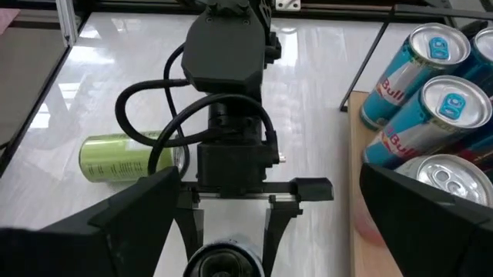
Rotate the picture 90 degrees clockwise: which edge, bottom or top, is the green can at pixel [113, 156] now closer to?
A: top B: bottom
A

Suppose an object were set at the exact midpoint of the green can at pixel [113, 156] and the white can at pixel [447, 172]. Would it show up right of the green can at pixel [113, 156] in the image?
A: no B: yes
B

To reach the white can at pixel [447, 172] from the image centre, should the gripper move towards or away from the image's right edge?
A: towards B: away from
A

